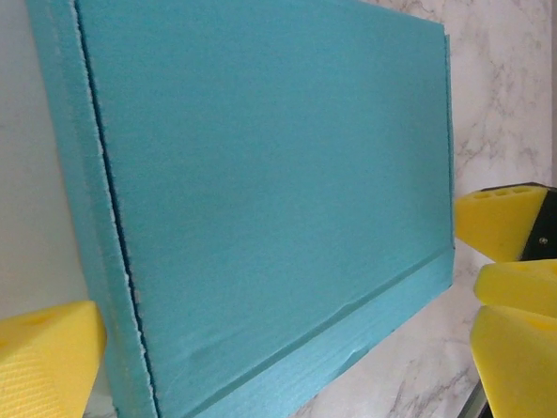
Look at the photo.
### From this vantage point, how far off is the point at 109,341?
10.3cm

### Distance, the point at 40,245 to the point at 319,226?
9.3cm

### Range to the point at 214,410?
11.6cm

